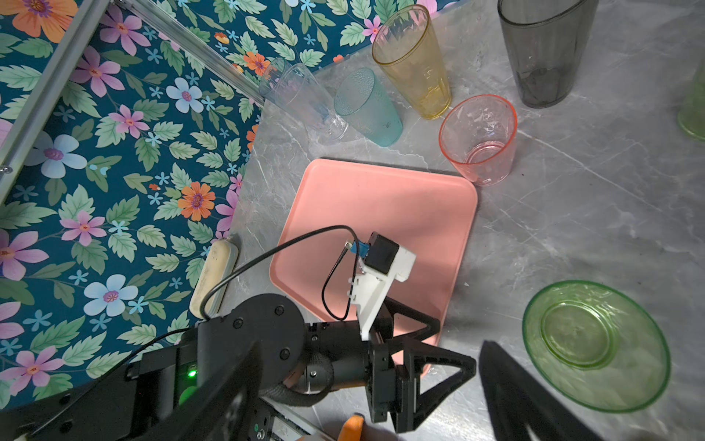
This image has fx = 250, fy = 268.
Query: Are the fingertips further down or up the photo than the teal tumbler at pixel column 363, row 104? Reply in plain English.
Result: The fingertips are further down in the photo.
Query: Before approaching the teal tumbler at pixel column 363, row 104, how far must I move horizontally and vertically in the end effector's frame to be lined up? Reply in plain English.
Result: Shift 0.2 centimetres to the left and 6.1 centimetres up.
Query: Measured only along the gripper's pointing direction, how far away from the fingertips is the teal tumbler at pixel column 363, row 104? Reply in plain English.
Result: Around 32.5 centimetres to go.
